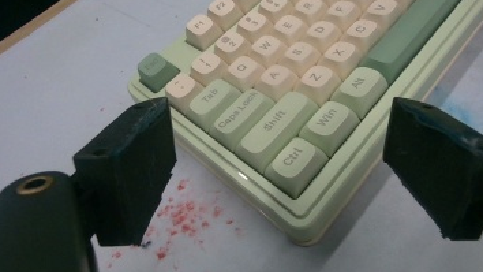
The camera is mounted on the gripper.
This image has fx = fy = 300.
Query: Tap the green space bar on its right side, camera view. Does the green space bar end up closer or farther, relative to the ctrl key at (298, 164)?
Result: closer
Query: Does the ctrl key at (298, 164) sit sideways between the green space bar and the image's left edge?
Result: yes
